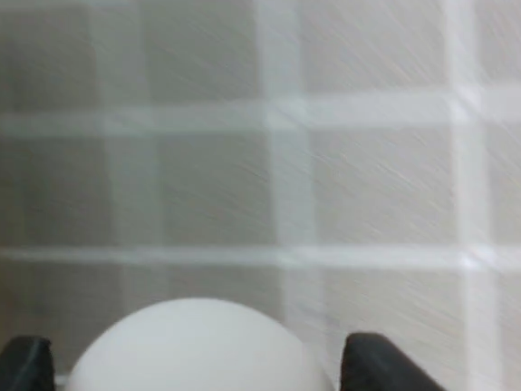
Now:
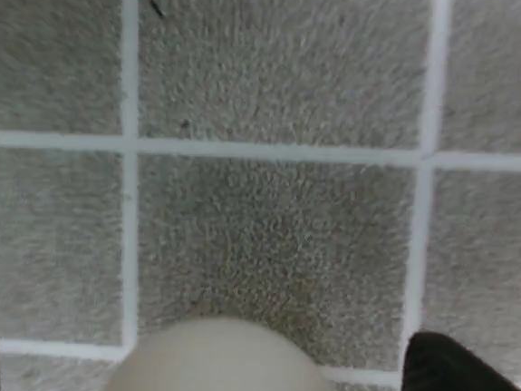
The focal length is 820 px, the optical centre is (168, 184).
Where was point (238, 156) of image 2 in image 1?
out of view
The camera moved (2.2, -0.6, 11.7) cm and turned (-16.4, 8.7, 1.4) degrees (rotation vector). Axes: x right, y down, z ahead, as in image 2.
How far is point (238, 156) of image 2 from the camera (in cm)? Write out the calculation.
Same point in image 1: out of view, so can't triangulate
Depth ~ 14.2 cm
